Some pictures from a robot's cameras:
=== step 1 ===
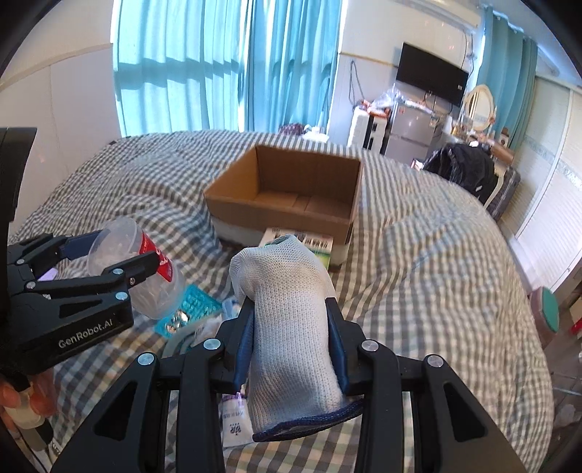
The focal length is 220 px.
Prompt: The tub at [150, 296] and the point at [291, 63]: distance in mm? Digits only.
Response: 2418

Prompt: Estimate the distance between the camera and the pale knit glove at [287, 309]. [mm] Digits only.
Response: 93

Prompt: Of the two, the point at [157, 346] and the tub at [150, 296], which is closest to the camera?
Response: tub at [150, 296]

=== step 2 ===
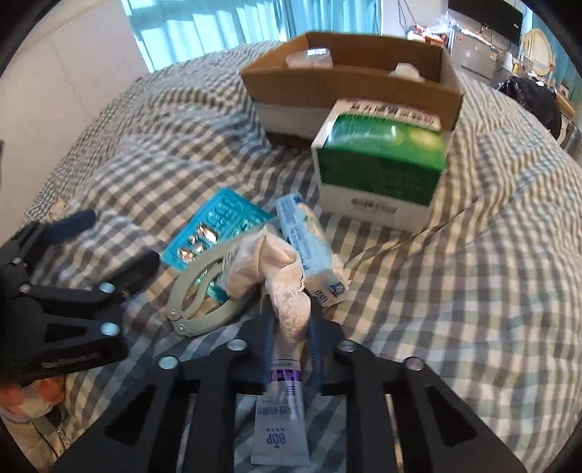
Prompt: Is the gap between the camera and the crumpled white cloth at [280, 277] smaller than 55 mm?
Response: No.

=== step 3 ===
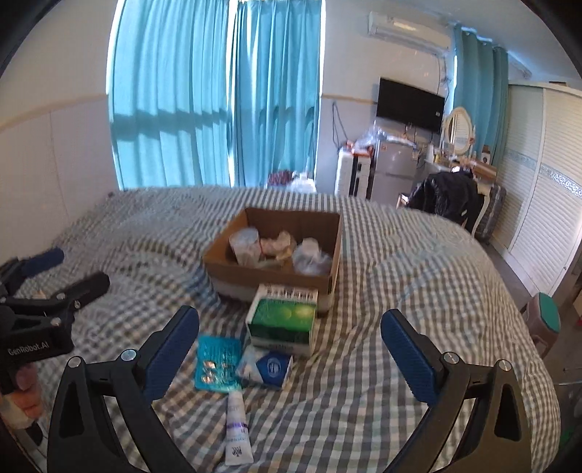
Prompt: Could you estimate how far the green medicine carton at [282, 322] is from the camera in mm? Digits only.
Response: 282

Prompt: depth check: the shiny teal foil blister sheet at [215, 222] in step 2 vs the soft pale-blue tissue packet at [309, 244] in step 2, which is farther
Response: shiny teal foil blister sheet

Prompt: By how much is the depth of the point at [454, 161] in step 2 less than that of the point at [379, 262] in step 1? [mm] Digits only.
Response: 160

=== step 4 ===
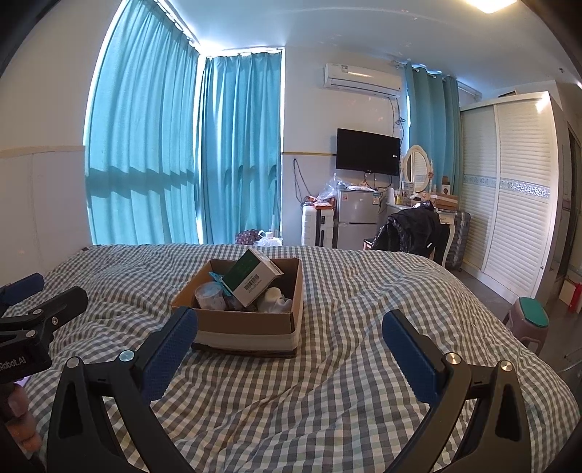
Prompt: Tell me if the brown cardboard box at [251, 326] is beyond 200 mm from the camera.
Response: Yes.

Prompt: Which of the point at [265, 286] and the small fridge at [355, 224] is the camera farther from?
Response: small fridge at [355, 224]

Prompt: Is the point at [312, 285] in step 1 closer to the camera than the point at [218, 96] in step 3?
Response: Yes.

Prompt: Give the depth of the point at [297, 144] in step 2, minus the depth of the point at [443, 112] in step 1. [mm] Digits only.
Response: -1302

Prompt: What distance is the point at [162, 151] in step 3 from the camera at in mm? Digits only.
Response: 1159

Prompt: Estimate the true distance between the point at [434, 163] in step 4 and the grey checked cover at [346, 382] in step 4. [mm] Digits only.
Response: 2705

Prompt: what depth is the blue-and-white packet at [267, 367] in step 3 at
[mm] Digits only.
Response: 278

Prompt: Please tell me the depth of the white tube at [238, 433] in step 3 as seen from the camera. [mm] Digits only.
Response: 182

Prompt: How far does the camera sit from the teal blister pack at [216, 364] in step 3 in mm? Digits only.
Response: 291

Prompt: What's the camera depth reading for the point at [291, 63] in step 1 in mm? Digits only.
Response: 1711

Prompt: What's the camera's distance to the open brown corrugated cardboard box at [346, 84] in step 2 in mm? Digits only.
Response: 150

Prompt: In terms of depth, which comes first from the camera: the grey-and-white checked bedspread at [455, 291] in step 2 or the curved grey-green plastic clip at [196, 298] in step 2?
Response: grey-and-white checked bedspread

